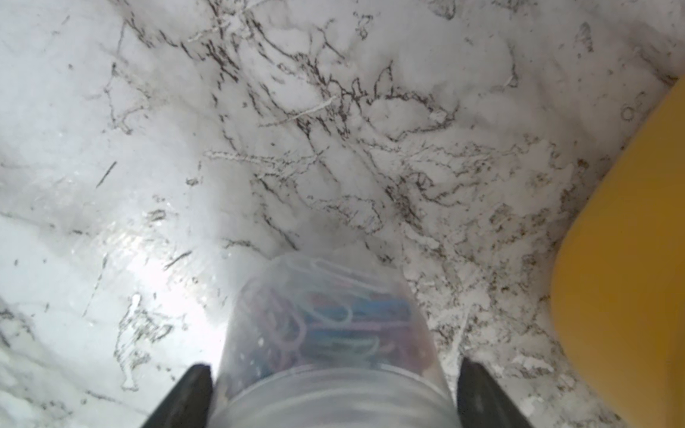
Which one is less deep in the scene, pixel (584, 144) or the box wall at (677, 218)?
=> the box wall at (677, 218)
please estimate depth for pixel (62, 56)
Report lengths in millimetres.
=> 121 millimetres
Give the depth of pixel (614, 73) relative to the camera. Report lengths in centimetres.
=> 15.0 centimetres
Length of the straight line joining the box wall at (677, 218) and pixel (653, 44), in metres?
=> 0.080 metres
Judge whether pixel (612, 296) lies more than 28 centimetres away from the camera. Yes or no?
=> no
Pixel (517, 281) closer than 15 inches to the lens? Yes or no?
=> yes
